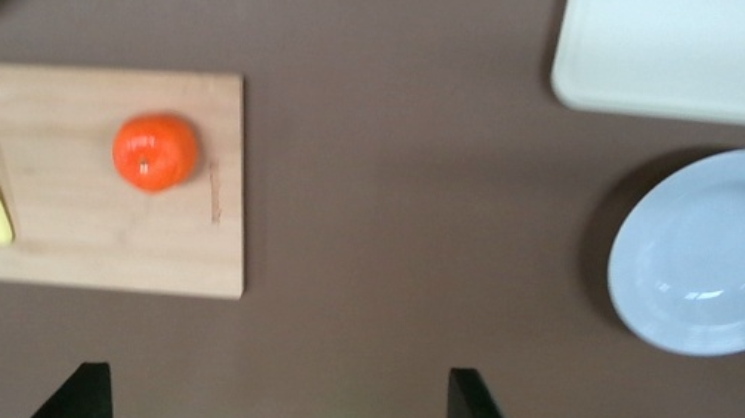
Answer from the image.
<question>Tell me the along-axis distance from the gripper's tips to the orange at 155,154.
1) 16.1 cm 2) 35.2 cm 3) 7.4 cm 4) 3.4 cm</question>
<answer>2)</answer>
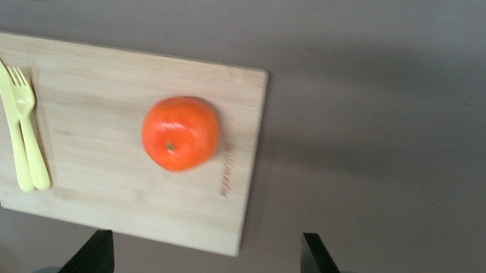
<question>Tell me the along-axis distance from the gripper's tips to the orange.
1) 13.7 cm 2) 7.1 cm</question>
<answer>1)</answer>
